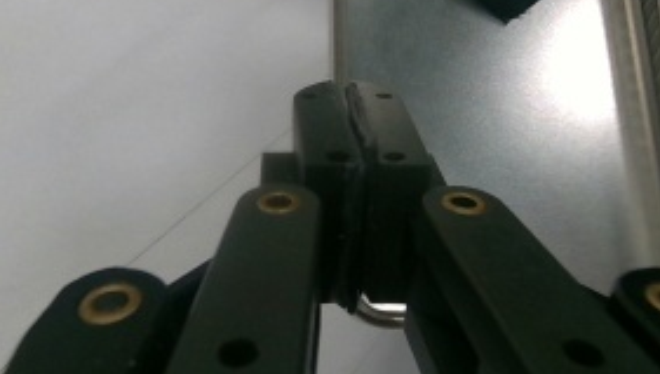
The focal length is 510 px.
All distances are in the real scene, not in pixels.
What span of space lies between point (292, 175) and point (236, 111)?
169 millimetres

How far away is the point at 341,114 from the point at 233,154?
0.468 ft

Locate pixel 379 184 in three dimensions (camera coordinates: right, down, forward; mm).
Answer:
(8, 0, 84)

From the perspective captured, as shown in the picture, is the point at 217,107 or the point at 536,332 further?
the point at 217,107

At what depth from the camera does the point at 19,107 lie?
242 mm

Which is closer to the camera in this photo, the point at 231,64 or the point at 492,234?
the point at 492,234

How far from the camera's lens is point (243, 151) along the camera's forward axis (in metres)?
0.239

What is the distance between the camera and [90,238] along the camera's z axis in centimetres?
20.4

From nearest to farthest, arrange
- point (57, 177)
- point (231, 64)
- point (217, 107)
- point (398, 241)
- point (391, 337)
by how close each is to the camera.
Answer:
1. point (398, 241)
2. point (391, 337)
3. point (57, 177)
4. point (217, 107)
5. point (231, 64)

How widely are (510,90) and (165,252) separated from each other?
14.2 cm

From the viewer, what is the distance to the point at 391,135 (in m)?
0.092

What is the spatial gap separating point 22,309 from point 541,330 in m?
0.189

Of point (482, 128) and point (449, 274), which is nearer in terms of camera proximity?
point (449, 274)

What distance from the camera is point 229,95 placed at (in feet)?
0.854

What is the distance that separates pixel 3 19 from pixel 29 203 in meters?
0.137

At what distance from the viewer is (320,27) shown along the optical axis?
0.998 ft

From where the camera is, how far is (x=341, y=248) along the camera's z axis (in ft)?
0.293

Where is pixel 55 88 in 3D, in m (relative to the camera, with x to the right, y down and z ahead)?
(-0.140, -0.050, 0.252)

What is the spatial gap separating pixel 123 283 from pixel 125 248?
5.82 inches

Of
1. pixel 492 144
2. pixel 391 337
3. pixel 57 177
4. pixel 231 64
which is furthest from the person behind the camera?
pixel 231 64

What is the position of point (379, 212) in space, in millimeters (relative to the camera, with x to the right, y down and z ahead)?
(8, 4, 85)

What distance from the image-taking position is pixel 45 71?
25.8cm

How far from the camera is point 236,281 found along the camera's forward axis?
2.49 inches
